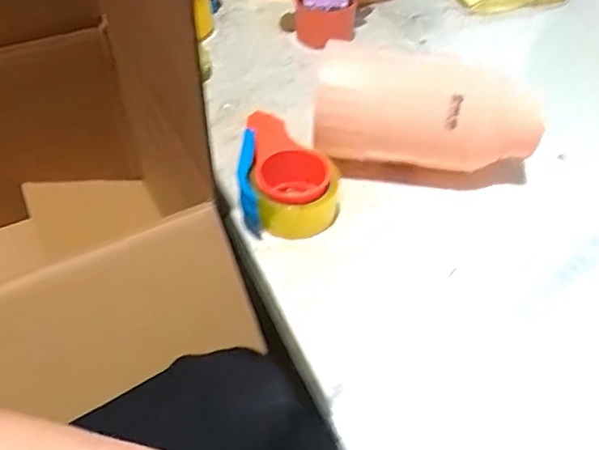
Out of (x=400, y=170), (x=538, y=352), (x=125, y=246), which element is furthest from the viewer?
(x=400, y=170)

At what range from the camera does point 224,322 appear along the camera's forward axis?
0.596m

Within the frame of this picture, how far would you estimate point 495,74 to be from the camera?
57.5 cm

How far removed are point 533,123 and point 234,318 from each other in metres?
0.374

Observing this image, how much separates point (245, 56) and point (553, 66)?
19.24 inches

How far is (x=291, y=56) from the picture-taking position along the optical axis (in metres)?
0.865

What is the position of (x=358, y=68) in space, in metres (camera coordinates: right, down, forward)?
(0.066, -0.176, 0.633)

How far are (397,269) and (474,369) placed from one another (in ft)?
0.423

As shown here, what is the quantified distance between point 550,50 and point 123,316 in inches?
30.59

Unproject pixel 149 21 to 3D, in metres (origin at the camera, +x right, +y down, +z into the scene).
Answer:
(-0.270, -0.365, 1.010)

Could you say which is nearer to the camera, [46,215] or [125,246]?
[125,246]

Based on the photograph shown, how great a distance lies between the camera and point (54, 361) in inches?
20.97

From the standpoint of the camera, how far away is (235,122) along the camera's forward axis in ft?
2.547

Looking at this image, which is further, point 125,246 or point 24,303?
point 125,246

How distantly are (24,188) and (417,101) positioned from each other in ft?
2.329

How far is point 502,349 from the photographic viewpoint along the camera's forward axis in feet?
1.630

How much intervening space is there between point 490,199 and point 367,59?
21.2 cm

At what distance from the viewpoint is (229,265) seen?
589 mm

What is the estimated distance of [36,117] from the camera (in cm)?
90.7

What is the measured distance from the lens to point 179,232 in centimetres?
56.3

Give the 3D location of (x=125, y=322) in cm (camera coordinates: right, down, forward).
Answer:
(-17.2, 9.6, 55.4)

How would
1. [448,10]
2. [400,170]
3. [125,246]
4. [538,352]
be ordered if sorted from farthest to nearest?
[448,10] > [400,170] > [125,246] > [538,352]
